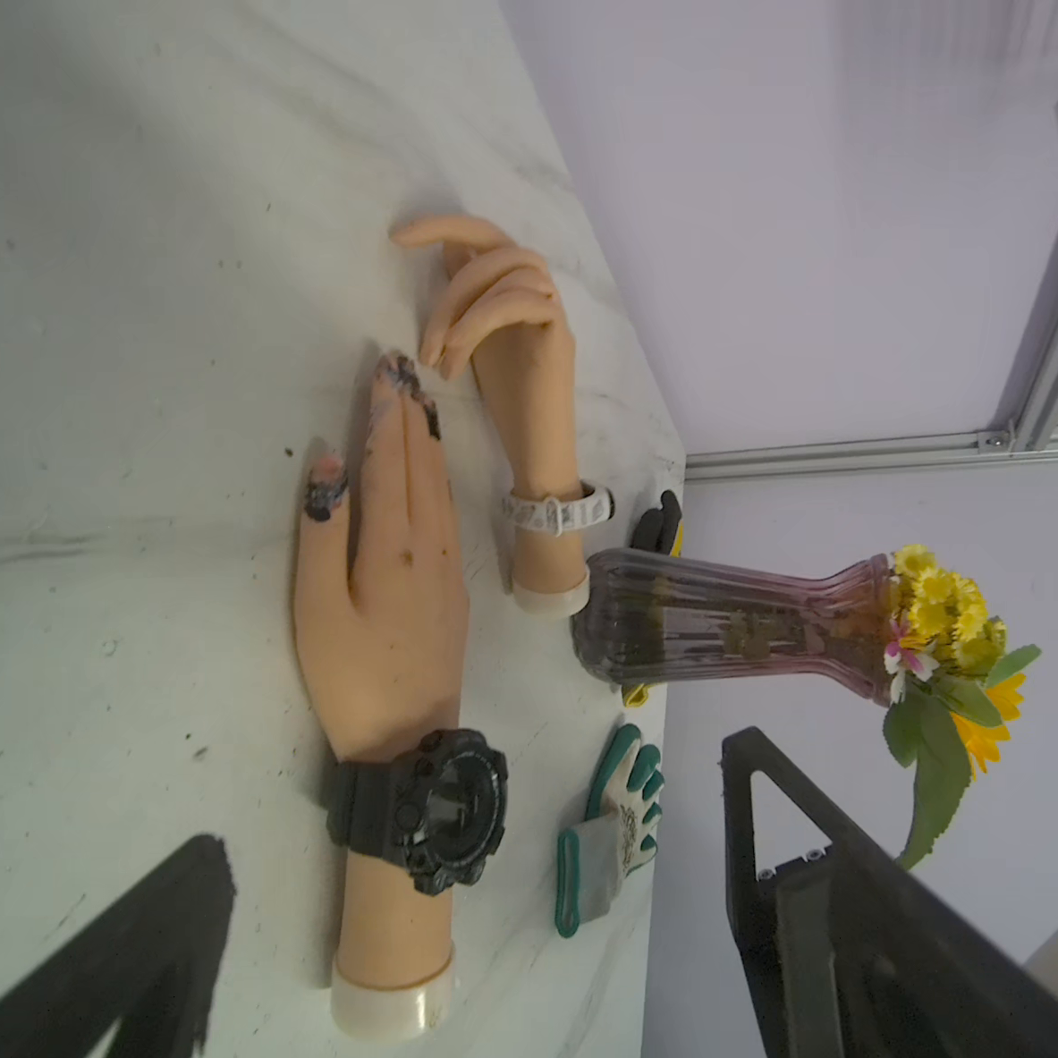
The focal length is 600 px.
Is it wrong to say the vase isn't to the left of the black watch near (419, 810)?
no
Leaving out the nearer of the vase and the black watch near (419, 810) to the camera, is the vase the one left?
yes
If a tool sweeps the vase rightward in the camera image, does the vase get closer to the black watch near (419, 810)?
no
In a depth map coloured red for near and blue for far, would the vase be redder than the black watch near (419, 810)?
no
